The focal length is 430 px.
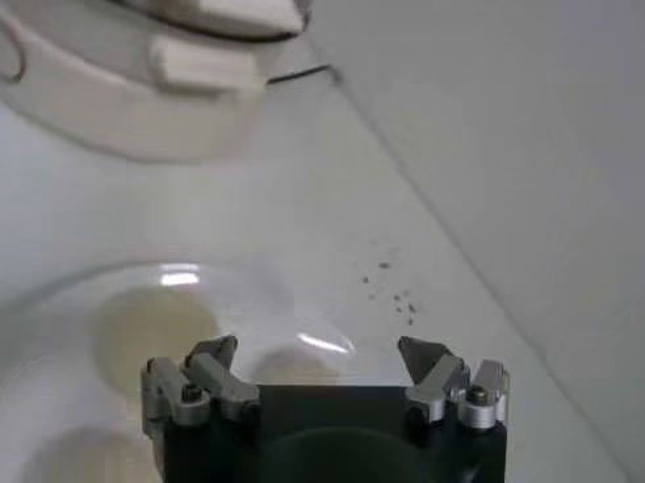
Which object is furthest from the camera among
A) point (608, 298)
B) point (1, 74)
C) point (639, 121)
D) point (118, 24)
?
point (608, 298)

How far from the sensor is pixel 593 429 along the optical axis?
1.643 feet

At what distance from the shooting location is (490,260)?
0.568 m

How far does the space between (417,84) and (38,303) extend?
52.3cm

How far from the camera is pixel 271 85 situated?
60.3 cm

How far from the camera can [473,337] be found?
0.493 meters

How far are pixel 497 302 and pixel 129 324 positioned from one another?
443mm

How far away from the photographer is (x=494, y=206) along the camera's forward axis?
1.808 feet

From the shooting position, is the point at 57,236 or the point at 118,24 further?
the point at 57,236

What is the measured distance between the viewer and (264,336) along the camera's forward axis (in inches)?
13.78

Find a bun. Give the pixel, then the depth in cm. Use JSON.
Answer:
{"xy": [143, 328], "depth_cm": 30.1}

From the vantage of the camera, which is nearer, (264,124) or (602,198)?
(602,198)

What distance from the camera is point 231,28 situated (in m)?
0.314

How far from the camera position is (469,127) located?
55.7 centimetres

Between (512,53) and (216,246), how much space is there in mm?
403

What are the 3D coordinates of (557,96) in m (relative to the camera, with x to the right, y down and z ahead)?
(0.255, -0.158, 0.480)

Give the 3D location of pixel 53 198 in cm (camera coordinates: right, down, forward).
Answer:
(-22.2, -3.5, 34.0)

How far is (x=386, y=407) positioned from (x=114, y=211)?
30.2 cm
